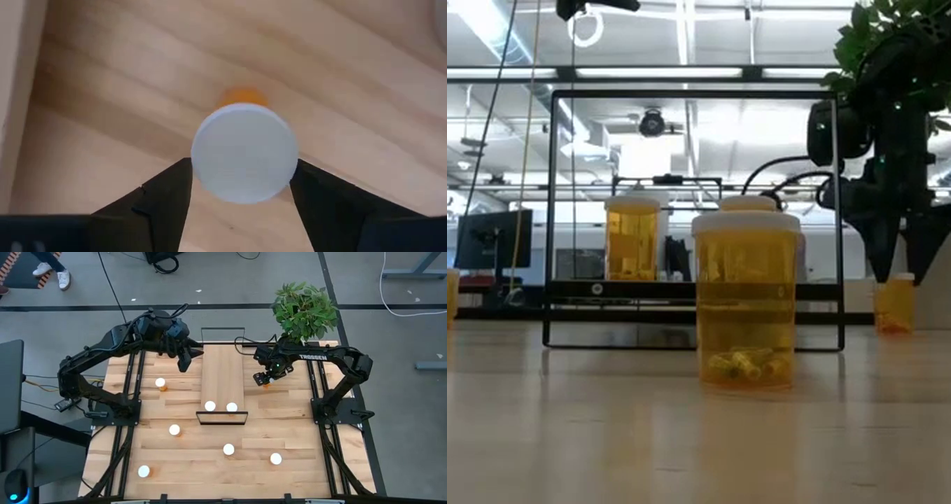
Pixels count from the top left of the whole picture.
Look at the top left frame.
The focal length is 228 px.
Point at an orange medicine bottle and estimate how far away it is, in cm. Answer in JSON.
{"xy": [242, 94], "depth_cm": 15.4}
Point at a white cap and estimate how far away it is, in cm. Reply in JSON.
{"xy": [243, 151], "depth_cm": 9.2}
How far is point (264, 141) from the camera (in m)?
0.091
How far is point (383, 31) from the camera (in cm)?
13.7
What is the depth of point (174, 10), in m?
0.140
